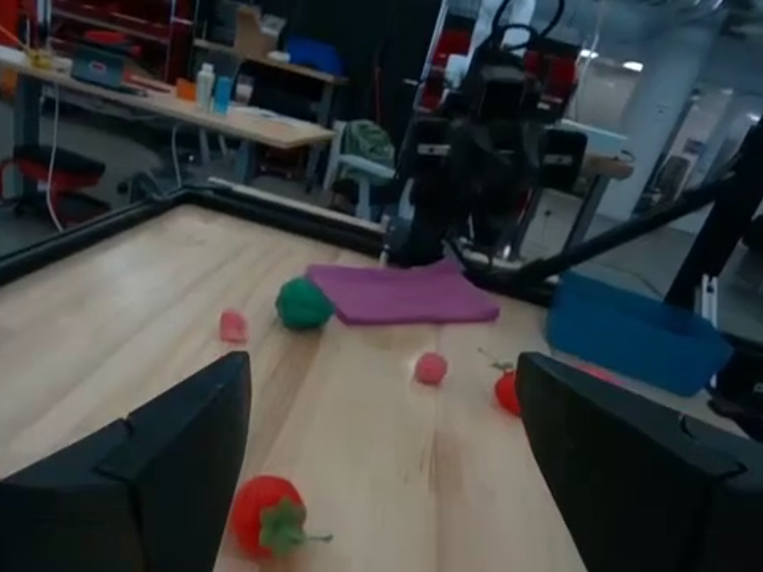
the red strawberry at (x=269, y=514) forward offset from the gripper tips along the tool axis (cm)	10.8
hand lateral shift for the red strawberry at (x=269, y=514) (cm; count right as positive)	-4.5
